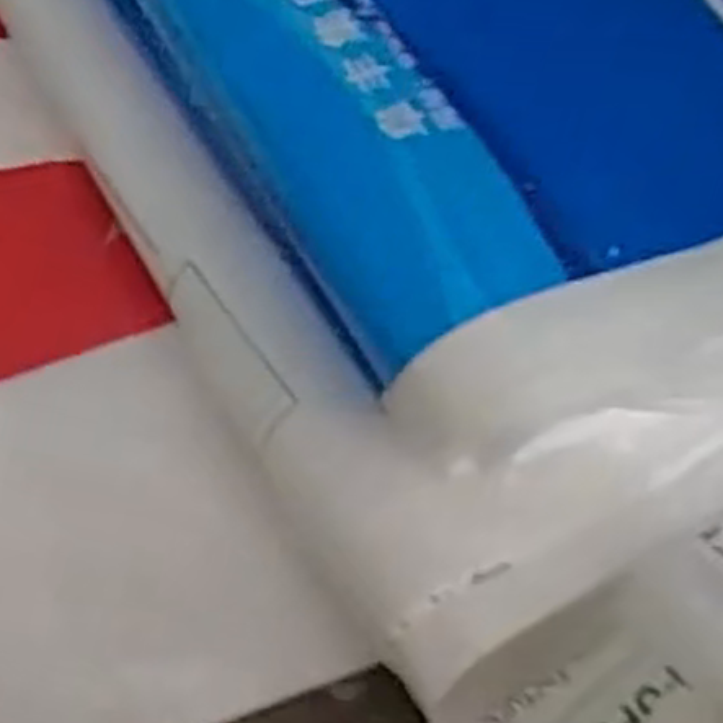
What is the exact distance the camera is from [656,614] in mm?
588

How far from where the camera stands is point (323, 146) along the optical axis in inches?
22.96

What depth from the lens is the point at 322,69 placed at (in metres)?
0.579

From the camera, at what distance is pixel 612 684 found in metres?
0.563

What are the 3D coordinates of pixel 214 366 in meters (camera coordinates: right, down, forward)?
(-0.075, 0.003, 0.627)

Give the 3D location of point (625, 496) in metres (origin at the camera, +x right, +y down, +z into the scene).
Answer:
(0.113, 0.060, 0.561)

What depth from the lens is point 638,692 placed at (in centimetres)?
56.2

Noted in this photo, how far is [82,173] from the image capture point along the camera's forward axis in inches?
28.17

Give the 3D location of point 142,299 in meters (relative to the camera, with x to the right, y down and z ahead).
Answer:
(-0.121, -0.034, 0.676)

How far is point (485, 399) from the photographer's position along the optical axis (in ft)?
1.604

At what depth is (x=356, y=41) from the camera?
1.890 feet

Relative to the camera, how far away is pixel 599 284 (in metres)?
0.512
